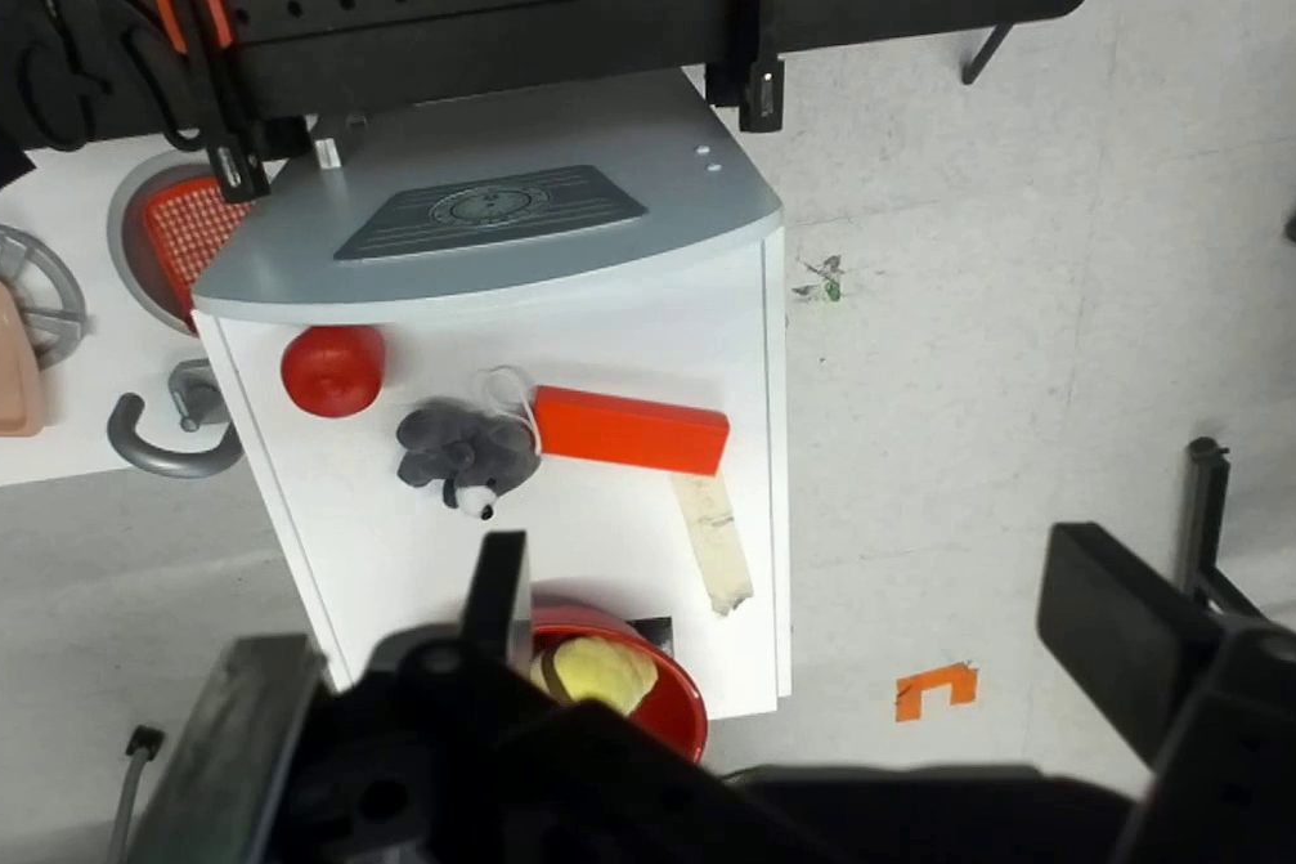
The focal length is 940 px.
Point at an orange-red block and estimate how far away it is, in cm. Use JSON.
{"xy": [632, 432], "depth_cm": 43.3}
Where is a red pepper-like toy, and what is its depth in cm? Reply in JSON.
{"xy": [332, 372], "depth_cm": 37.6}
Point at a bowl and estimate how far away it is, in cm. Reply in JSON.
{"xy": [678, 717], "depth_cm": 49.4}
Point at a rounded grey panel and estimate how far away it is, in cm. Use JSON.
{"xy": [519, 245], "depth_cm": 39.5}
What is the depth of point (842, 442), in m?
1.425
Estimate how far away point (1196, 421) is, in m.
1.457
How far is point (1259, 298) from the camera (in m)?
1.350
